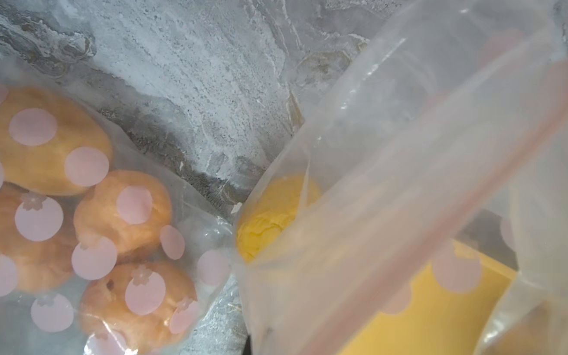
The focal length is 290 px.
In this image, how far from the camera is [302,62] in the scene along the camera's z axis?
26.7cm

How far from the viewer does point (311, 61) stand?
0.27 m

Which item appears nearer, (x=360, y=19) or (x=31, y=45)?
(x=31, y=45)

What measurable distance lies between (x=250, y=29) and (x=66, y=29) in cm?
14.9

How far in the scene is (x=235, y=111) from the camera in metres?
0.26

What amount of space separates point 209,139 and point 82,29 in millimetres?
130

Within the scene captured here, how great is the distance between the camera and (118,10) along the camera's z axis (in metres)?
0.23

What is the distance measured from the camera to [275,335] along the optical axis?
0.09 metres

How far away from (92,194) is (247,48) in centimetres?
16.6

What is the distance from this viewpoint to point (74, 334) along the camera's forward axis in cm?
17.6

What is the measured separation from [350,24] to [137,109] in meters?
0.20

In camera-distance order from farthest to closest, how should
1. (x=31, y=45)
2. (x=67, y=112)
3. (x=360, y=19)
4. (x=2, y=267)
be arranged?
1. (x=360, y=19)
2. (x=31, y=45)
3. (x=67, y=112)
4. (x=2, y=267)

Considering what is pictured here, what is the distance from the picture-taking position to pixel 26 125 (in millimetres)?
167

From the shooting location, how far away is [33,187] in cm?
16.5

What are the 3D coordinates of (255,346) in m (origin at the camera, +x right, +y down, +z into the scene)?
(-0.009, 0.046, 0.085)

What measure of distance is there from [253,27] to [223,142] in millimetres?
98

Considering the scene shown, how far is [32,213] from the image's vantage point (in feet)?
0.54

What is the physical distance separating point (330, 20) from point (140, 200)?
21.6 cm

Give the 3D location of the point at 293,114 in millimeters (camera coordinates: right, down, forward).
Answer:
(8, -54, 270)

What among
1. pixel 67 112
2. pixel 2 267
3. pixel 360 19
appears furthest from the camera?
pixel 360 19

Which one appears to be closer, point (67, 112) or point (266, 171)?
point (67, 112)

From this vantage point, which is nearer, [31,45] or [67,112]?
[67,112]

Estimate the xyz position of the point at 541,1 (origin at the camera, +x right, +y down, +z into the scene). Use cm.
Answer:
(25.6, -16.6, 31.3)
